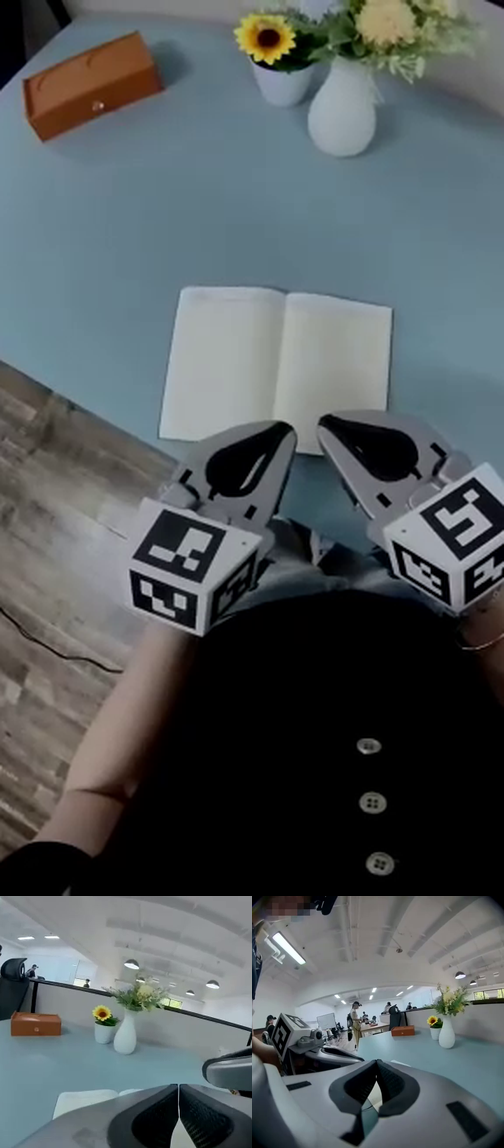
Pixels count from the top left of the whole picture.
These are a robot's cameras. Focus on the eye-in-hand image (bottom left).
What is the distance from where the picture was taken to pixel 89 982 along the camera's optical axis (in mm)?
5277

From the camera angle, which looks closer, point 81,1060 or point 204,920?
point 81,1060

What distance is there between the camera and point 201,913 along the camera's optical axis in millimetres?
2138

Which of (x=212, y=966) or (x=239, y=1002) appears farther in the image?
(x=212, y=966)

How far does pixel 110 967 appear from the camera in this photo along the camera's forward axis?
17.211 feet

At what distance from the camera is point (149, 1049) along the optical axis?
0.67 metres

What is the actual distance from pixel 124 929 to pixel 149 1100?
16.370 feet

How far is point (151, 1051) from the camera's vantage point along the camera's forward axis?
642mm

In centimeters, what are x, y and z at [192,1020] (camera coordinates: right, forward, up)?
(43.9, 74.4, 1.0)

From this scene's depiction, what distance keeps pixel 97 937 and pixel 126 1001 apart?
4457 millimetres

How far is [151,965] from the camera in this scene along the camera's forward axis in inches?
204.03

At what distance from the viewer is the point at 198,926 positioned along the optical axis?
2575mm

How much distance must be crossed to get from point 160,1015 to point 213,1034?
41.8 centimetres

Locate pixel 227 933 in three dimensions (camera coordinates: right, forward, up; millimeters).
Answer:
(2574, 2222, 2638)

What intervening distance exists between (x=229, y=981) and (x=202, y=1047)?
199.14 inches

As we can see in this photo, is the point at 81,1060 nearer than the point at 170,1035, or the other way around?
the point at 81,1060

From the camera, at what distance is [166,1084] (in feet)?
1.21
